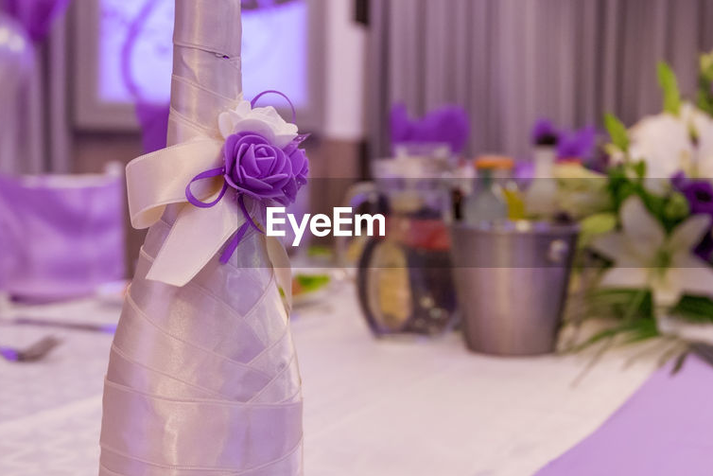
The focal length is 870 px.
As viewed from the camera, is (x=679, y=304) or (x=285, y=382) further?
(x=679, y=304)

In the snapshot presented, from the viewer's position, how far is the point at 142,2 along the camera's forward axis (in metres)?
3.21

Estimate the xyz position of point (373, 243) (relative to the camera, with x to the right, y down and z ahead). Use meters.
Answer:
(0.02, 0.01, 0.95)

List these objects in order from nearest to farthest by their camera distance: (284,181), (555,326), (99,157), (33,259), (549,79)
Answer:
(284,181), (555,326), (33,259), (99,157), (549,79)

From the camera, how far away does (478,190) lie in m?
0.97

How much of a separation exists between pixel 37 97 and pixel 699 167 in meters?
2.53

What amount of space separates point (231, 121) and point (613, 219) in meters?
0.68

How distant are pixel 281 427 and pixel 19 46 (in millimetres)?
2545

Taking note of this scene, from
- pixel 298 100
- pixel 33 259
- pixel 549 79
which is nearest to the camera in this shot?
pixel 33 259

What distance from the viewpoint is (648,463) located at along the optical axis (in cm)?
57

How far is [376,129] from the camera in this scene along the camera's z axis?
4.28m

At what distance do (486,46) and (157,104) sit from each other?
4811mm

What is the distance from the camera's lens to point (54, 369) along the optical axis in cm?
87

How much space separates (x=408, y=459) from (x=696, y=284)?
483 millimetres

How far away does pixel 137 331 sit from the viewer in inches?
14.9

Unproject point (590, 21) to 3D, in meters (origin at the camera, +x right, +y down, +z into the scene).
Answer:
(1.75, -1.62, 6.39)

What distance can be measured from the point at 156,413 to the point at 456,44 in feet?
14.9

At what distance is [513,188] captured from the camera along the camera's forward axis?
107 cm

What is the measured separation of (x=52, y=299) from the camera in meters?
2.06

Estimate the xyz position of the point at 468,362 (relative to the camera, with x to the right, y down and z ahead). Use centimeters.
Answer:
(11, 13, 87)

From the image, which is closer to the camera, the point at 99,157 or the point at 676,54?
the point at 99,157

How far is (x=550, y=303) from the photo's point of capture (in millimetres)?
878

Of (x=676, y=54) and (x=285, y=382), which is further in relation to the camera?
(x=676, y=54)
